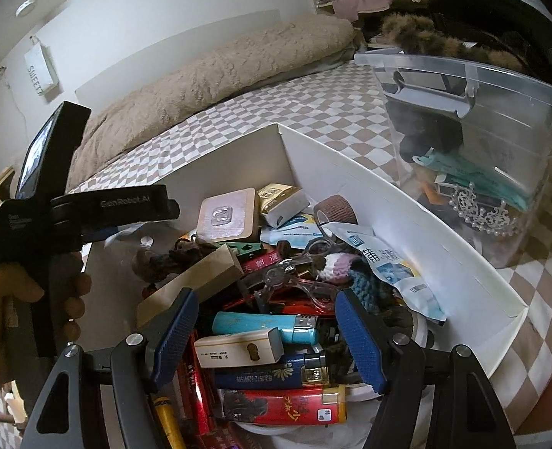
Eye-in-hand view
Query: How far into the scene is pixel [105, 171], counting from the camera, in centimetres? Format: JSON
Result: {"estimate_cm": 73.2}
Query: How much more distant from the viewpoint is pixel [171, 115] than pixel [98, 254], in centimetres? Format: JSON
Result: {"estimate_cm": 57.5}
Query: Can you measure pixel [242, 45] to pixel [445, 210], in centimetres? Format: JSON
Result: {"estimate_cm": 102.6}
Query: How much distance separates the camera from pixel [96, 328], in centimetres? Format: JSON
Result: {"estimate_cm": 14.7}
